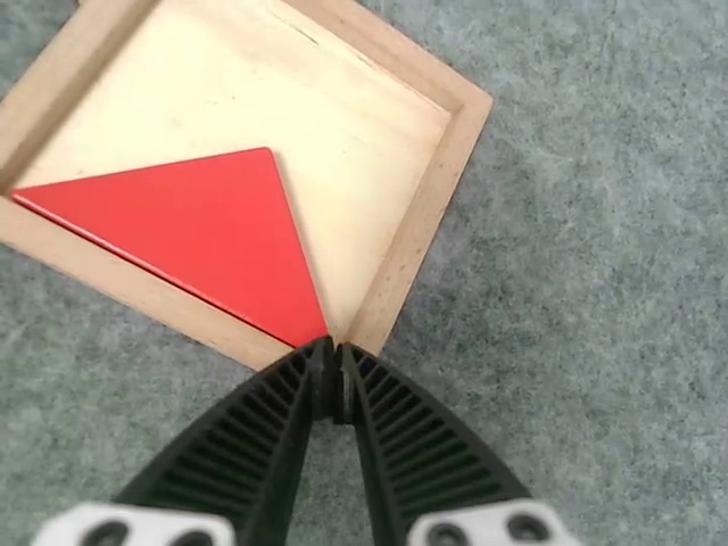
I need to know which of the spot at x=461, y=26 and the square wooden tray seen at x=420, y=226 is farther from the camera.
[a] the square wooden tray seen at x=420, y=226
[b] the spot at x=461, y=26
b
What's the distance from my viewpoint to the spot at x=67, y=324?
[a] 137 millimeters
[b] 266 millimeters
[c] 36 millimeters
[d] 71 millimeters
a
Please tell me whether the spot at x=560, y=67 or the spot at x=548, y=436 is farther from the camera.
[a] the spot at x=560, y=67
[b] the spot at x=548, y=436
a
